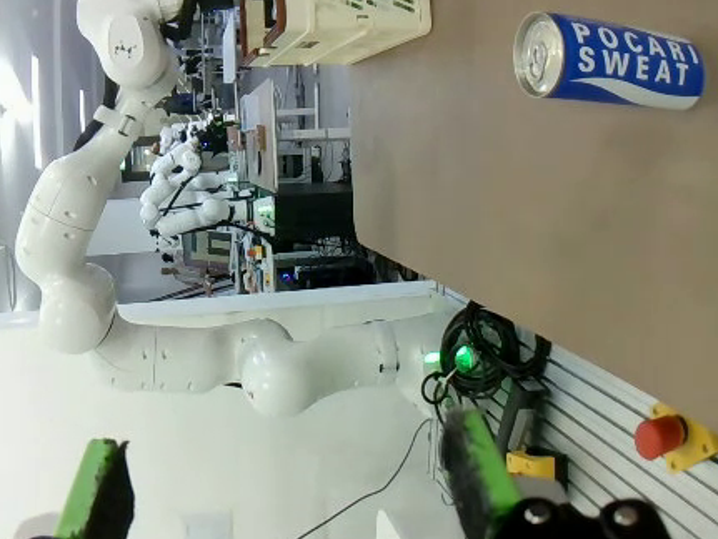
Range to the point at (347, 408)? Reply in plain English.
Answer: Close to 216.1 centimetres.
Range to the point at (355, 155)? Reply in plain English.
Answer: Close to 113.7 centimetres.
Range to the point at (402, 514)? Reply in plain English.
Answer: Close to 119.3 centimetres.
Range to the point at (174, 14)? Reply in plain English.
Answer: Close to 76.1 centimetres.
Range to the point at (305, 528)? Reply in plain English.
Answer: Close to 220.1 centimetres.
